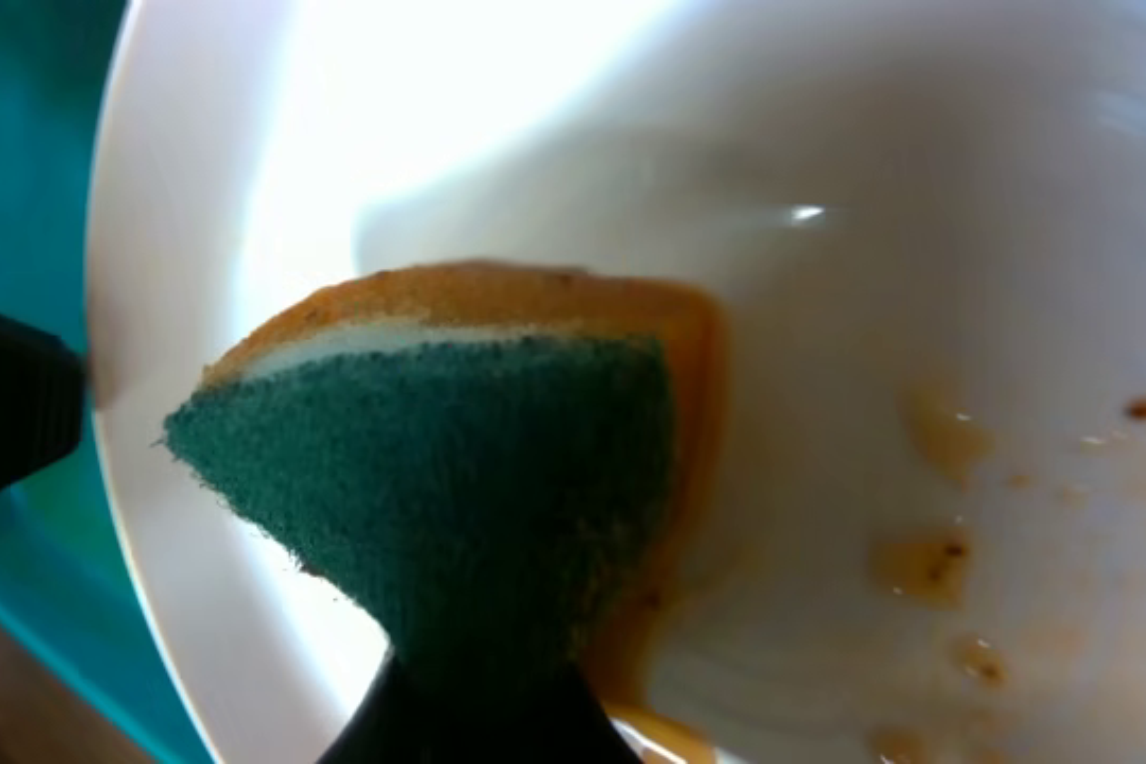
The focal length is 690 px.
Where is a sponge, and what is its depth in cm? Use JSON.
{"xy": [431, 425], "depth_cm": 6.1}
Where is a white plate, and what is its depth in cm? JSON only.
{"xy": [875, 162], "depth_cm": 6.7}
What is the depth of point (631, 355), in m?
0.06
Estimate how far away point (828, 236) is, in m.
0.07
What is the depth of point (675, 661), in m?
0.09
